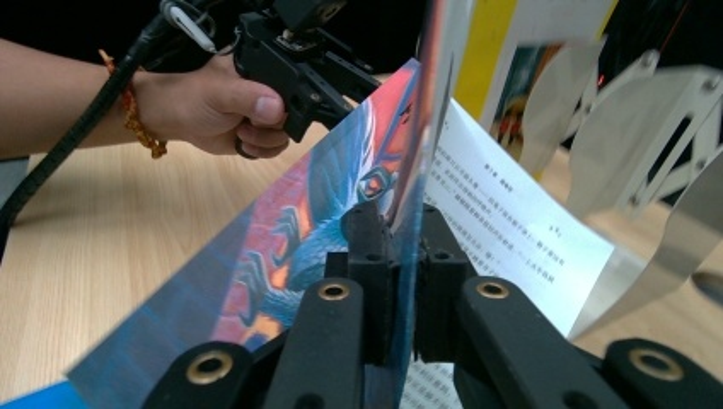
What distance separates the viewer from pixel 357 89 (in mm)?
279

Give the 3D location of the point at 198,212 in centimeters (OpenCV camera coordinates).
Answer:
(-15.0, 0.7, 34.3)

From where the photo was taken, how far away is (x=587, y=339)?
10.33 inches

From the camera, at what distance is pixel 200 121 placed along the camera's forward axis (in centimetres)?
26.4

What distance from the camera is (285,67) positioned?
216mm

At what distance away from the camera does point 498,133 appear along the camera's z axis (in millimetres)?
357

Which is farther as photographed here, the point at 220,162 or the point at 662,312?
the point at 220,162

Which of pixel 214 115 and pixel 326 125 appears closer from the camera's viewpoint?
pixel 326 125

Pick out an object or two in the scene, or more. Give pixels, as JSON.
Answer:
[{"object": "printed page", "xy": [502, 230]}, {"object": "cover", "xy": [341, 222]}]

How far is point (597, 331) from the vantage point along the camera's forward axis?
26.9 cm

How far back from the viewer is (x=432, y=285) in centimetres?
7.7

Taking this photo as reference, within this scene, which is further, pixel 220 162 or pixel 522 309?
pixel 220 162

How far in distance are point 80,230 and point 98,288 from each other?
7.6cm

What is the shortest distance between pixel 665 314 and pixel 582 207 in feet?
0.34

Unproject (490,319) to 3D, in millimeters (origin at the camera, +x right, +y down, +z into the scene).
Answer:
(22, 19, 62)

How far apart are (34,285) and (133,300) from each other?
0.07m

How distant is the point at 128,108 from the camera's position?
276 mm

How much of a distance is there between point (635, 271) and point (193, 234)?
383mm
